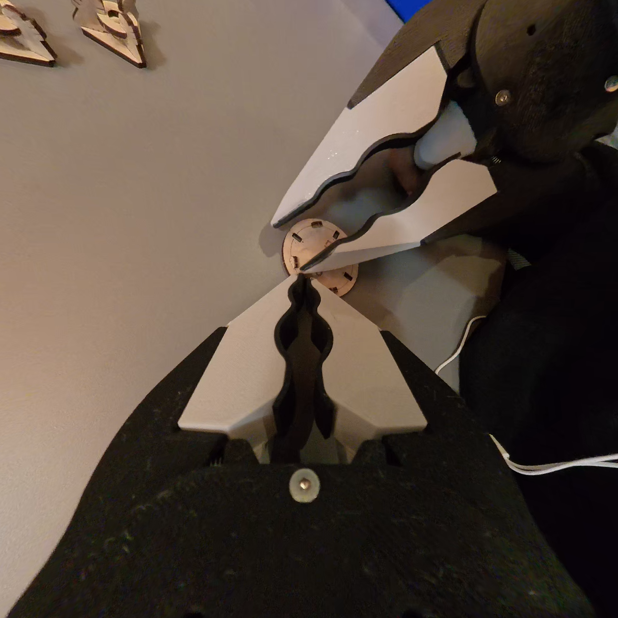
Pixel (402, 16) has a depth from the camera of 26.8cm.
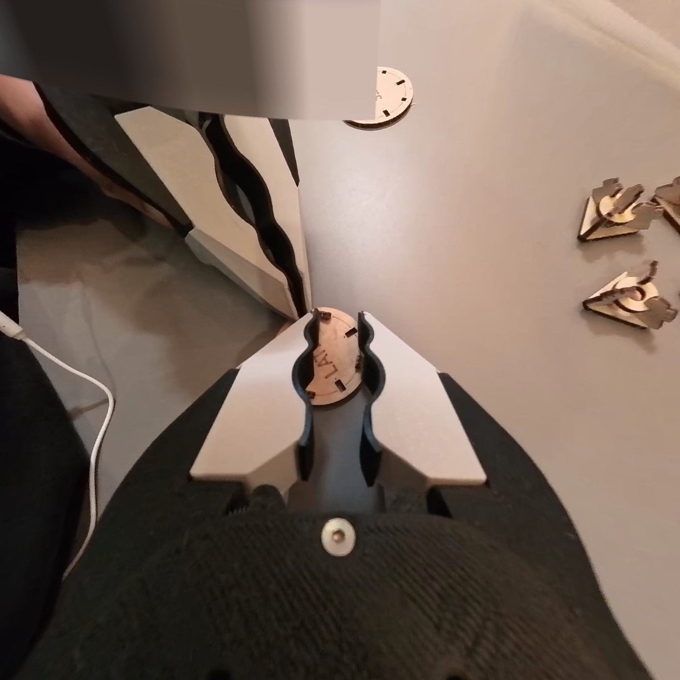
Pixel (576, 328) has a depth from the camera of 14.3cm.
